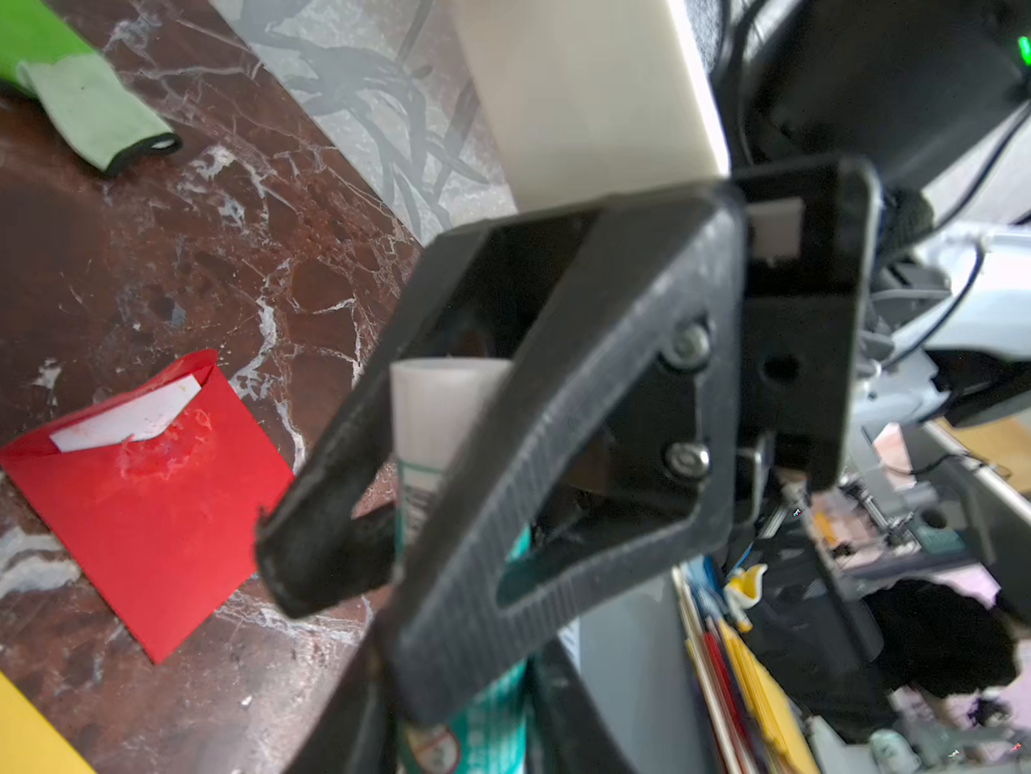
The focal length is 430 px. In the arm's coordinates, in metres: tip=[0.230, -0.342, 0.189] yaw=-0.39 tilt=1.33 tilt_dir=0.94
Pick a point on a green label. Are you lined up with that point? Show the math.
Green label: at (501, 720)
Where the gripper would land if lowered straight down: (462, 630)
Error right in the image: about -0.007 m (measured parallel to the ground, though from here the point appears right of the landing spot)
Error up in the image: about -0.018 m
Image right, in the arm's axes = (cos(yaw), sin(yaw)) = (cos(-0.39), sin(-0.39)) = (0.925, -0.380)
Image up, in the arm's axes = (-sin(yaw), cos(yaw)) = (0.380, 0.925)
Move = error right * image right + error up * image up = -0.007 * (0.925, -0.380) + (-0.018) * (0.380, 0.925) = (-0.013, -0.014) m
New position = tip + move = (0.230, -0.342) + (-0.013, -0.014) = (0.217, -0.356) m
Distance to move = sqrt((-0.013)^2 + (-0.014)^2) = 0.019 m
Lined up (within 0.02 m)? 0.019 < 0.02, so yes
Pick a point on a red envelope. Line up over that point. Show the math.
Red envelope: at (147, 510)
Where the gripper would land if lowered straight down: (462, 630)
Error right in the image: about -0.047 m
Error up in the image: about 0.077 m
Image right, in the arm's axes = (cos(yaw), sin(yaw)) = (cos(-0.39), sin(-0.39)) = (0.925, -0.380)
Image up, in the arm's axes = (-sin(yaw), cos(yaw)) = (0.380, 0.925)
Move = error right * image right + error up * image up = -0.047 * (0.925, -0.380) + 0.077 * (0.380, 0.925) = (-0.014, 0.089) m
New position = tip + move = (0.230, -0.342) + (-0.014, 0.089) = (0.216, -0.253) m
Distance to move = sqrt((-0.014)^2 + 0.089^2) = 0.090 m
Lined up before the move (within 0.02 m)? 0.090 >= 0.02, so no
